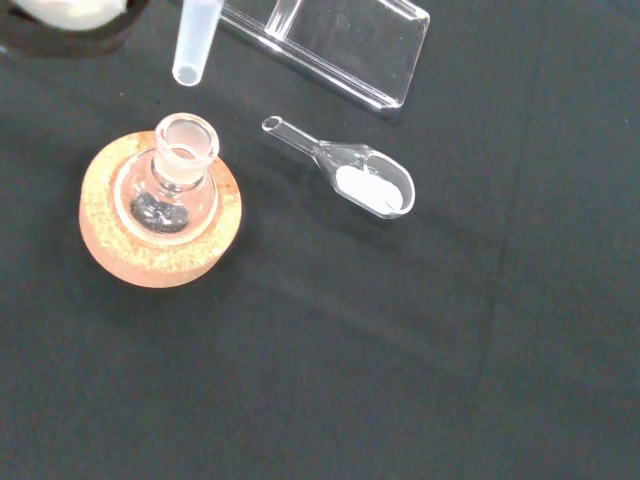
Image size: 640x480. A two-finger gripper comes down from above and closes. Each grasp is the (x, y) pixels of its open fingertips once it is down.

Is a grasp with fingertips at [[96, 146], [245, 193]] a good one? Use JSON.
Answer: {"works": true}

